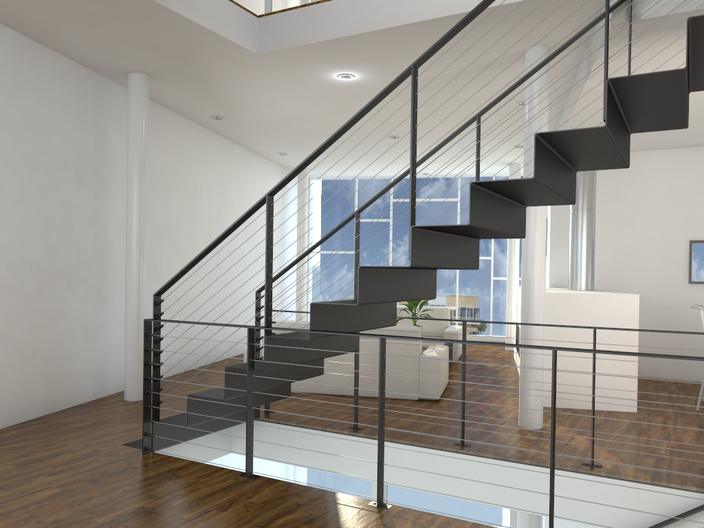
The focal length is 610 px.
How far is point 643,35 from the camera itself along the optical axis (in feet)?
10.2

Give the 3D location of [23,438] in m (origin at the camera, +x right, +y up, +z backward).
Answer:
(-1.86, -0.90, -3.46)

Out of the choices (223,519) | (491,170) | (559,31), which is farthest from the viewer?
(491,170)

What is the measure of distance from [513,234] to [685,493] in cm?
144

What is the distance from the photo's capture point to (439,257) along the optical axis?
2.79 meters

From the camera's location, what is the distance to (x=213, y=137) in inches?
249

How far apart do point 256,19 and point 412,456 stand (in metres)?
2.95

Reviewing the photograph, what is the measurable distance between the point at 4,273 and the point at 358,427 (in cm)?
234

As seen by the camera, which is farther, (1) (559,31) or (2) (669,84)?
(1) (559,31)

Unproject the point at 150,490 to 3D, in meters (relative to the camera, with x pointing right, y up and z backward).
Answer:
(-0.88, -0.92, -2.67)

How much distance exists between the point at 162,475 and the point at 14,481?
2.12 feet

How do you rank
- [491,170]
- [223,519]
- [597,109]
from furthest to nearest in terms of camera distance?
[491,170] > [597,109] > [223,519]

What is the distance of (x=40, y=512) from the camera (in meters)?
2.41

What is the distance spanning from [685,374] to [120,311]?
5116 millimetres

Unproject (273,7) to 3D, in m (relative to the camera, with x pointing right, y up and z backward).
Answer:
(-0.52, 1.82, -4.06)

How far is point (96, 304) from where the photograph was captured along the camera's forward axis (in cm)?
451

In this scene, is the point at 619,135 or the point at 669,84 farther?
the point at 619,135

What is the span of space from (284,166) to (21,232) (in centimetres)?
485

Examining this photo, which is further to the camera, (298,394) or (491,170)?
(491,170)

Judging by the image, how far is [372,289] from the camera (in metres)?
2.74

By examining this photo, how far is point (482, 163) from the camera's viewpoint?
25.7ft

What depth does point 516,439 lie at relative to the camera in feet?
11.8

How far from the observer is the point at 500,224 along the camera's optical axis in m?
2.76
